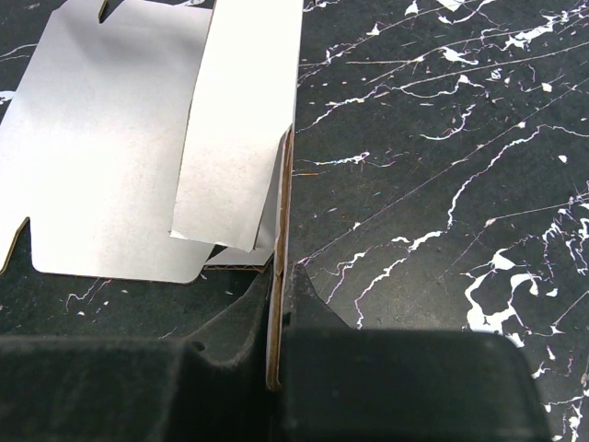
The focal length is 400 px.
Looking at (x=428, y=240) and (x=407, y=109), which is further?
(x=407, y=109)

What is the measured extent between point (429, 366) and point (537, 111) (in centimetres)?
22.8

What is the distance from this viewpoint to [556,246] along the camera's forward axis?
0.583ft

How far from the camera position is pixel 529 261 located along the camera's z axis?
174 mm

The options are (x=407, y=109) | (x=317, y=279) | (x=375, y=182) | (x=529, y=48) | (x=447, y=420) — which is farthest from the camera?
(x=529, y=48)

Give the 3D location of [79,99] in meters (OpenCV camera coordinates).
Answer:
(-0.102, -0.057, 0.191)

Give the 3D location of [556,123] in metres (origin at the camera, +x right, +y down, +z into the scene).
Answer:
(0.141, -0.052, 0.210)

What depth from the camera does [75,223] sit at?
0.538ft

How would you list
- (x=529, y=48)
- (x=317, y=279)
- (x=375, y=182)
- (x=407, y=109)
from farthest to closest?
(x=529, y=48) > (x=407, y=109) > (x=375, y=182) > (x=317, y=279)

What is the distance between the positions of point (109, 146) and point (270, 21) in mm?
107

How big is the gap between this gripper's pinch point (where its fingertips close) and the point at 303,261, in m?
0.018

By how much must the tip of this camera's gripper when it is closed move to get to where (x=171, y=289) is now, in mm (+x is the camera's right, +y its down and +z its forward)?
(-43, 8, 7)

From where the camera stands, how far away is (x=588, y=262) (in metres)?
0.175

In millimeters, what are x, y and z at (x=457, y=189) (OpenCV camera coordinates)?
(77, -15, 187)

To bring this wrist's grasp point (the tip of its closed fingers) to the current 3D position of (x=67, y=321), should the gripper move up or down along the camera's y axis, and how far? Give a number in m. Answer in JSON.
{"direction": "down", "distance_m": 0.018}

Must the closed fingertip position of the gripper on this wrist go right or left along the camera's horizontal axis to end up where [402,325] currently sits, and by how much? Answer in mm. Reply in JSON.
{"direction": "right", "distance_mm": 47}

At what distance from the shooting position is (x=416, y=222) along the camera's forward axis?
177 mm

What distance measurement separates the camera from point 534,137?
20.4 centimetres

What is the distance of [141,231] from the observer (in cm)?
16.5

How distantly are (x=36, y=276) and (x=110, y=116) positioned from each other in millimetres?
79

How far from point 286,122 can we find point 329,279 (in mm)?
83

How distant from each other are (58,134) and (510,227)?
210mm

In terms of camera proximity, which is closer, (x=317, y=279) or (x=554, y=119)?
(x=317, y=279)

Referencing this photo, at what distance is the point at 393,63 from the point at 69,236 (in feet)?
0.595

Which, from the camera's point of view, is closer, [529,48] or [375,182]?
[375,182]

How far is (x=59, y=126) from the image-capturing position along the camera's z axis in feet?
0.602

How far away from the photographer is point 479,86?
217 millimetres
